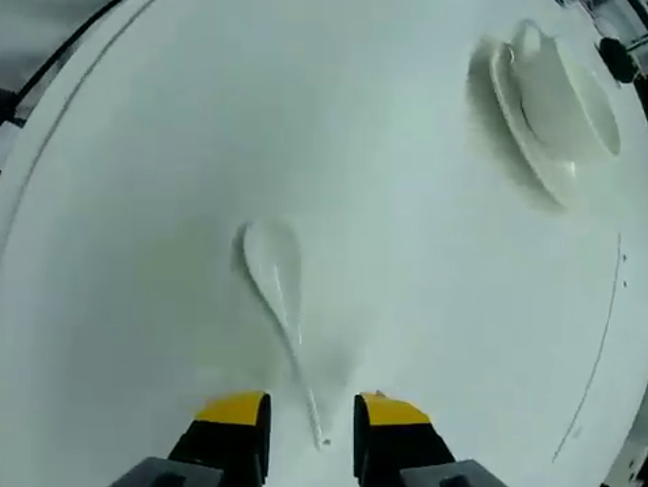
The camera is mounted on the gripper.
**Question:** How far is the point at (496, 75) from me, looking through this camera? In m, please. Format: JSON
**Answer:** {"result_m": 0.154}

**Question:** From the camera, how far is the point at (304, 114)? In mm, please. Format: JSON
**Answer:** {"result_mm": 141}

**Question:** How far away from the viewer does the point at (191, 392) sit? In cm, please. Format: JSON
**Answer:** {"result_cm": 11.6}

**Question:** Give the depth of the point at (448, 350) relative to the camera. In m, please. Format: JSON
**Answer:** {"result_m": 0.147}

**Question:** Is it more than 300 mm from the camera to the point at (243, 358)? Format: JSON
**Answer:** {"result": false}

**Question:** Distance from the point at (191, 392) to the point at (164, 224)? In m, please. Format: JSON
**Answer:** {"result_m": 0.084}

